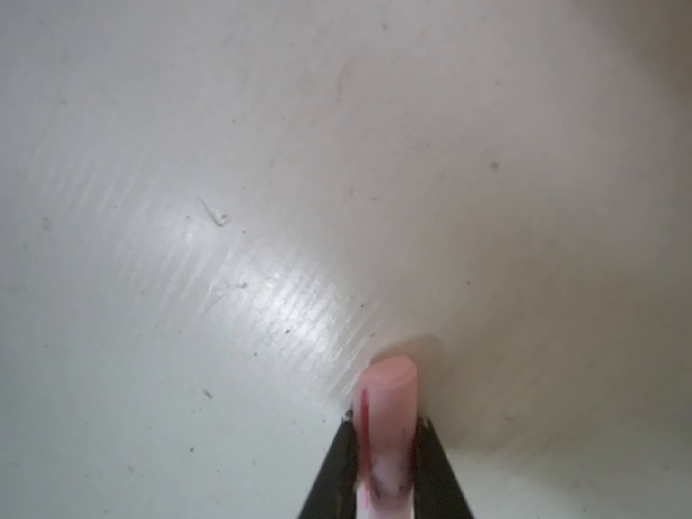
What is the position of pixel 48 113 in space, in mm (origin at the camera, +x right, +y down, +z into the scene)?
(-73, -34, 89)

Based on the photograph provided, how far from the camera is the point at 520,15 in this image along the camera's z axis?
6.2 centimetres

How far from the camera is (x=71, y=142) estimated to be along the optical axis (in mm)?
90

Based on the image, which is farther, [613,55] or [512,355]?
[512,355]

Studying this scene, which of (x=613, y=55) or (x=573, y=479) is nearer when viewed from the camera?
(x=613, y=55)

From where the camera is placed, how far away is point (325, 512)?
0.06m

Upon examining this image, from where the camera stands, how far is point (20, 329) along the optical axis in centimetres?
11.2

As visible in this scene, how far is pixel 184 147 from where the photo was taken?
84mm

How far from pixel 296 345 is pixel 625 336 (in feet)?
0.29

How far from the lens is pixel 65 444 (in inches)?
4.85

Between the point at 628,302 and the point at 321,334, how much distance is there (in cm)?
8.1

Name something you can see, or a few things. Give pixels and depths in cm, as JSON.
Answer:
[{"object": "pink pen cap", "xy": [389, 389], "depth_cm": 8.1}]

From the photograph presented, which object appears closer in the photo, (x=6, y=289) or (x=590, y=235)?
(x=590, y=235)

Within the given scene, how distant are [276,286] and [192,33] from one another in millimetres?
59

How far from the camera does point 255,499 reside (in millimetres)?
115

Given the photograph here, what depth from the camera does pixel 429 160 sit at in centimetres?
7.3

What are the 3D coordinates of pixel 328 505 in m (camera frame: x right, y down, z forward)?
(-0.003, 0.045, 0.063)

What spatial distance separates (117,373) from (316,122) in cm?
9.6
